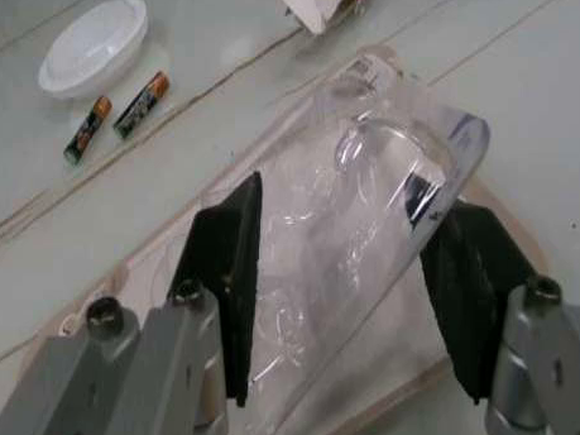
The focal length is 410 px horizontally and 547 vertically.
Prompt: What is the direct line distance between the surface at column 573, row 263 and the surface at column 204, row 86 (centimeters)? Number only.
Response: 19.0

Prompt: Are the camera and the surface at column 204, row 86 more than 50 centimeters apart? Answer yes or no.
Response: No

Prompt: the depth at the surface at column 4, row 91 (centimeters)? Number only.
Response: 36.2

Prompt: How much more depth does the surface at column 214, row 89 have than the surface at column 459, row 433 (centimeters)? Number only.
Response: 13.0

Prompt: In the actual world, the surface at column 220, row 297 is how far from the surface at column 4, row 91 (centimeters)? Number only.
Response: 37.6

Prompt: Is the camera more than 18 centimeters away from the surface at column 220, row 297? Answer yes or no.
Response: No

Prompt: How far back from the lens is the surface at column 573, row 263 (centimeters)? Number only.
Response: 10.7

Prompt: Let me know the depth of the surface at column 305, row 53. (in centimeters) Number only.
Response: 21.3

